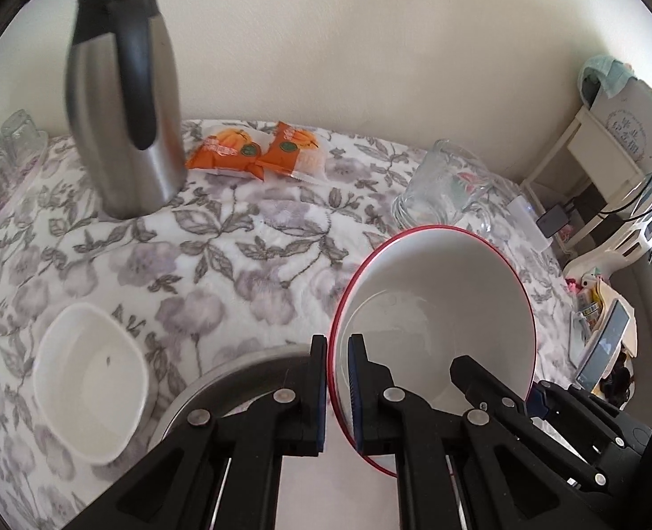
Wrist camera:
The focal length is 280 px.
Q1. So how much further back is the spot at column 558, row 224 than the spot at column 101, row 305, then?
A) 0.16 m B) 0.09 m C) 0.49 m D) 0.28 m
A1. A

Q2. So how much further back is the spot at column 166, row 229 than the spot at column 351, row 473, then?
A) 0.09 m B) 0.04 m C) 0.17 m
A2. A

